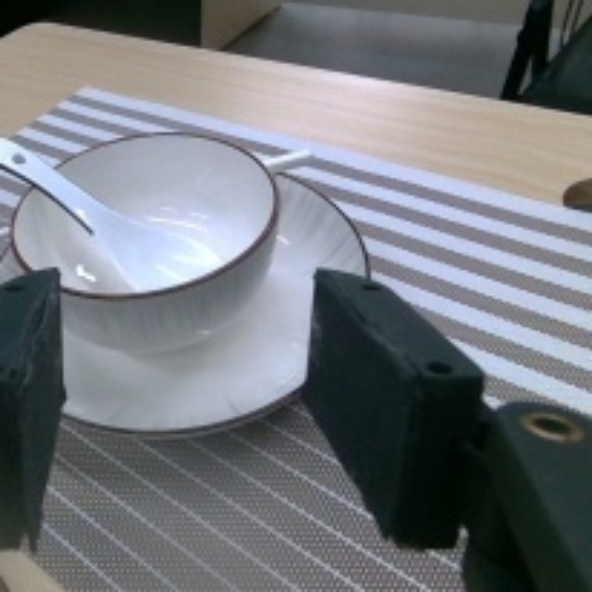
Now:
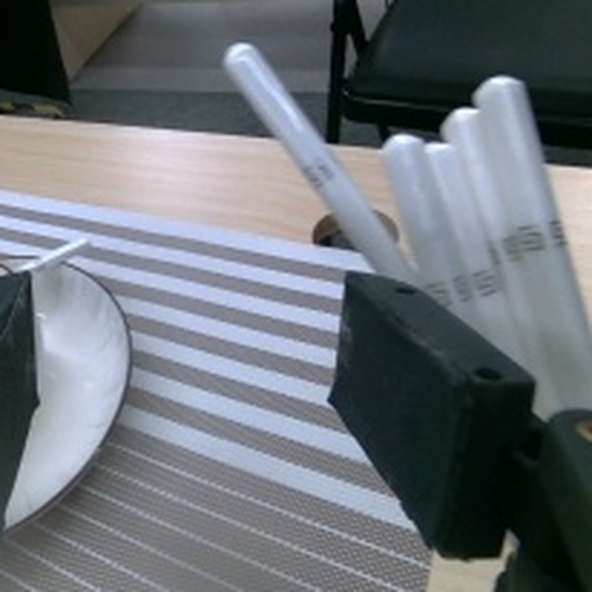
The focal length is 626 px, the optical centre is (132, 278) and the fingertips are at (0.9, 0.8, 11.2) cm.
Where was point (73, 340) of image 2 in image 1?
[283, 255]
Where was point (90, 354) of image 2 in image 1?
[301, 272]
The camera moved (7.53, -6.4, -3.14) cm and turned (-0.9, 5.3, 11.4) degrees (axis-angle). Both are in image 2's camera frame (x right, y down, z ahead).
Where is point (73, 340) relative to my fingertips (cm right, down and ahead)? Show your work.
Same point in image 1: (283, 255)
Lens distortion: small
With the camera's turn undone = (283, 255) rotated by (0.9, -5.3, -11.4) degrees = (215, 222)
Disparity in x = 215 - 73 = 142 px
Pixels from centre = 215 - 132 = 83 px
Depth = (focal length * move right - pixels from centre * move ahead) / disparity = (626 * 7.53 - 83 * (-3.14)) / 142 = (4713.78 - (-260.62)) / 142 = 4974.4 / 142 = 35.0 cm
Right of the camera = (x - centre x) * depth / focal length = (73 - 132) * 35.0 / 626 = -3.3 cm
Down from the camera = (y - centre y) * depth / focal length = (340 - 278) * 35.0 / 626 = 3.5 cm
From the fingertips = (right, down, depth) - fingertips = (-3.3, 3.5, 35.0) - (0.9, 0.8, 11.2) = (-4.2, 2.7, 23.8) cm
Would the fingertips close on that exact spot? no
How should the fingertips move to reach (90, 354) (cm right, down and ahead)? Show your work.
Same point in image 1: (301, 272)
Lens distortion: small
With the camera's turn undone = (301, 272) rotated by (0.9, -5.3, -11.4) degrees = (235, 235)
Disparity in x = 235 - 90 = 145 px
Pixels from centre = 235 - 132 = 103 px
Depth = (focal length * move right - pixels from centre * move ahead) / disparity = (626 * 7.53 - 103 * (-3.14)) / 145 = (4713.78 - (-323.42)) / 145 = 5037.2 / 145 = 34.7 cm
Right of the camera = (x - centre x) * depth / focal length = (90 - 132) * 34.7 / 626 = -2.3 cm
Down from the camera = (y - centre y) * depth / focal length = (354 - 278) * 34.7 / 626 = 4.2 cm
From the fingertips = (right, down, depth) - fingertips = (-2.3, 4.2, 34.7) - (0.9, 0.8, 11.2) = (-3.2, 3.4, 23.5) cm
Would the fingertips close on that exact spot? no
